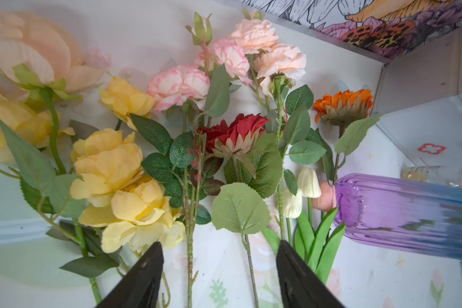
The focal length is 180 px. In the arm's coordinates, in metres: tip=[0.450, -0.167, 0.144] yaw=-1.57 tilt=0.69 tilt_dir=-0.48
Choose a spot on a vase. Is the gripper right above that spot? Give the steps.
Vase: pixel (411, 213)
Going straight down, the gripper lands at: (185, 212)
Gap right in the image ≈ 0.262 m
Gap up in the image ≈ -0.005 m
Image right, in the arm's axes = (cos(yaw), sin(yaw)) = (cos(-1.57), sin(-1.57)) = (0.001, -1.000)
Image up, in the arm's axes = (-sin(yaw), cos(yaw)) = (1.000, 0.001)
Move = gap right × image right + gap up × image up = 0.262 × (0.001, -1.000) + (-0.005) × (1.000, 0.001) = (-0.005, -0.262) m
Target = tip + move = (0.450, -0.167) + (-0.005, -0.262) = (0.445, -0.429) m
Length of the move = √((-0.005)² + (-0.262)²) = 0.262 m
Lined up (within 0.02 m)? 0.262 ≥ 0.02, so no
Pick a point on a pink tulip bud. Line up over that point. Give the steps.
Pink tulip bud: pixel (325, 196)
Going straight down, the gripper lands at: (185, 212)
Gap right in the image ≈ 0.207 m
Gap up in the image ≈ 0.010 m
Image right, in the arm's axes = (cos(yaw), sin(yaw)) = (cos(-1.57), sin(-1.57)) = (0.001, -1.000)
Image up, in the arm's axes = (-sin(yaw), cos(yaw)) = (1.000, 0.001)
Move = gap right × image right + gap up × image up = 0.207 × (0.001, -1.000) + 0.010 × (1.000, 0.001) = (0.010, -0.207) m
Target = tip + move = (0.450, -0.167) + (0.010, -0.207) = (0.460, -0.374) m
Length of the move = √(0.010² + (-0.207)²) = 0.207 m
Already lined up (within 0.02 m)? 0.207 ≥ 0.02, so no
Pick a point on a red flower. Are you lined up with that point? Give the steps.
Red flower: pixel (231, 136)
Going straight down, the gripper lands at: (185, 212)
Gap right in the image ≈ 0.039 m
Gap up in the image ≈ 0.078 m
Image right, in the arm's axes = (cos(yaw), sin(yaw)) = (cos(-1.57), sin(-1.57)) = (0.001, -1.000)
Image up, in the arm's axes = (-sin(yaw), cos(yaw)) = (1.000, 0.001)
Move = gap right × image right + gap up × image up = 0.039 × (0.001, -1.000) + 0.078 × (1.000, 0.001) = (0.078, -0.039) m
Target = tip + move = (0.450, -0.167) + (0.078, -0.039) = (0.528, -0.206) m
Length of the move = √(0.078² + (-0.039)²) = 0.087 m
Lined up (within 0.02 m)? 0.087 ≥ 0.02, so no
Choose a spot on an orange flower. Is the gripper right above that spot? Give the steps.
Orange flower: pixel (343, 106)
Going straight down, the gripper lands at: (185, 212)
Gap right in the image ≈ 0.232 m
Gap up in the image ≈ 0.138 m
Image right, in the arm's axes = (cos(yaw), sin(yaw)) = (cos(-1.57), sin(-1.57)) = (0.001, -1.000)
Image up, in the arm's axes = (-sin(yaw), cos(yaw)) = (1.000, 0.001)
Move = gap right × image right + gap up × image up = 0.232 × (0.001, -1.000) + 0.138 × (1.000, 0.001) = (0.138, -0.232) m
Target = tip + move = (0.450, -0.167) + (0.138, -0.232) = (0.588, -0.399) m
Length of the move = √(0.138² + (-0.232)²) = 0.270 m
Lined up (within 0.02 m)? 0.270 ≥ 0.02, so no
